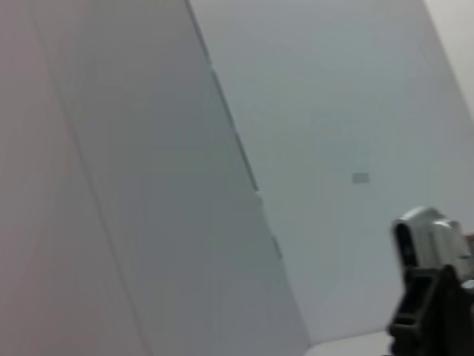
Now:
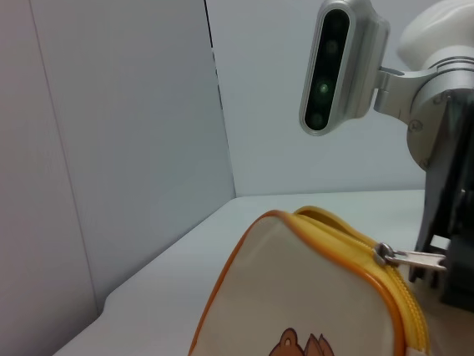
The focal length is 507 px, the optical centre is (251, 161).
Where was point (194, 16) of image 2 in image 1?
[249, 179]
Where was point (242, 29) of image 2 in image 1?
[294, 182]
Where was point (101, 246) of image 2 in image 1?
out of view
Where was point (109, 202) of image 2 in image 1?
out of view
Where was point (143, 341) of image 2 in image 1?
out of view
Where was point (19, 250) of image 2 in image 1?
out of view
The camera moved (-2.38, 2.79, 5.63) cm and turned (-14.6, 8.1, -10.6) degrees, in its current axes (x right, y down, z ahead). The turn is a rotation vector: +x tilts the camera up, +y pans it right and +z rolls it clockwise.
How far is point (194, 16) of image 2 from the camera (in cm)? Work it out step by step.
Same point in image 1: (249, 179)
Lens distortion: small
Without the rotation = (249, 179) rotated by (14.6, -8.1, 10.6) degrees = (185, 40)
Disparity in y = 40 - 16 = 24 px
Pixels from centre = 40 - 161 = -121 px
Depth = (focal length · move down - pixels from centre · move ahead) / disparity = (507 · 2.79 - (-121) · 5.63) / 24 = (1414.53 - (-681.23)) / 24 = 2095.76 / 24 = 87.3 cm
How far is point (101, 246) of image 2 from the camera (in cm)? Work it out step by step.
Same point in image 1: out of view, so can't triangulate
Depth by eye ≈ 60.0 cm
